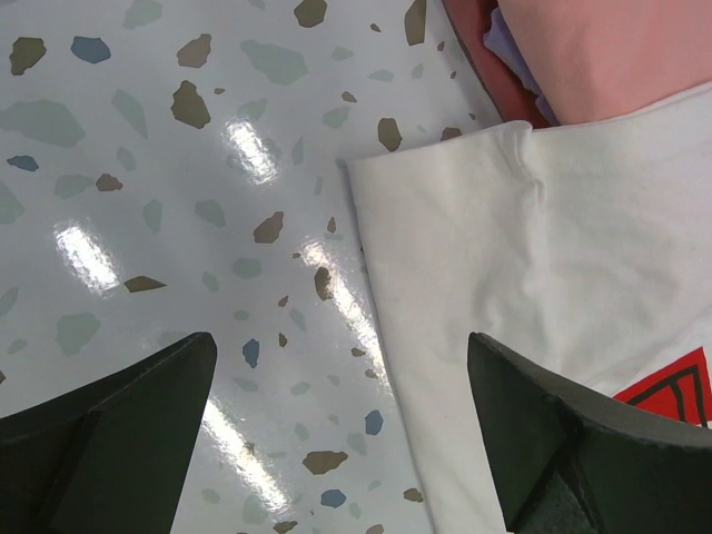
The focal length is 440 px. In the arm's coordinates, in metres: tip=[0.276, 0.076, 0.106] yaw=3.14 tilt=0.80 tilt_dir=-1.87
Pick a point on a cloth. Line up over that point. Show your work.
Cloth: at (557, 241)
Going straight down, the gripper lands at: (295, 300)
Offset right in the picture ≈ 0.140 m
Offset up in the picture ≈ 0.032 m
Picture right, in the arm's axes = (cos(yaw), sin(yaw)) = (cos(3.14), sin(3.14)) = (-1.000, 0.002)
Picture up, in the arm's axes = (-sin(yaw), cos(yaw)) = (-0.002, -1.000)
Move = offset right * picture right + offset up * picture up = 0.140 * (-1.000, 0.002) + 0.032 * (-0.002, -1.000) = (-0.140, -0.032) m
New position = tip + move = (0.276, 0.076) + (-0.140, -0.032) = (0.136, 0.044) m
Length of the move = sqrt((-0.140)^2 + (-0.032)^2) = 0.144 m
Lined up already (within 0.02 m)? 0.144 >= 0.02, so no
